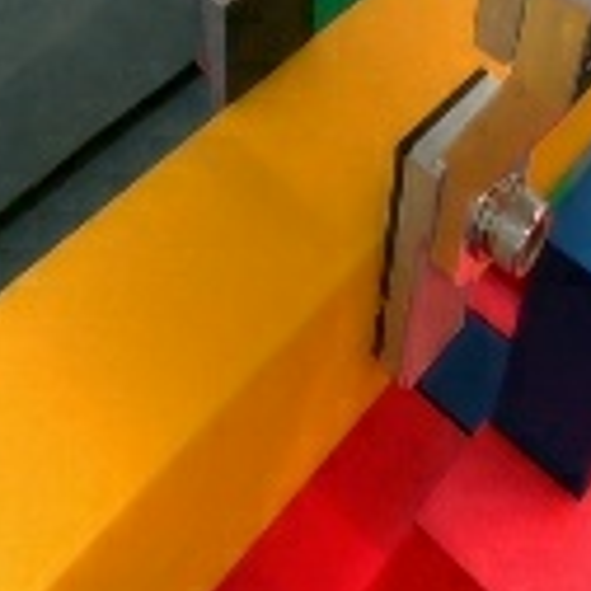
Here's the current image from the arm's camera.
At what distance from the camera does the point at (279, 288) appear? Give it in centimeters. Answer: Around 11.4 centimeters
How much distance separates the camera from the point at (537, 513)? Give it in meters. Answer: Around 0.197 meters
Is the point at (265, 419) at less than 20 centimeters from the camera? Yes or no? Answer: Yes
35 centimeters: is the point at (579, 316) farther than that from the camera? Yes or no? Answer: No
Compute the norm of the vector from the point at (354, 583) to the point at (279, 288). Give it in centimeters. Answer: Around 10.5 centimeters
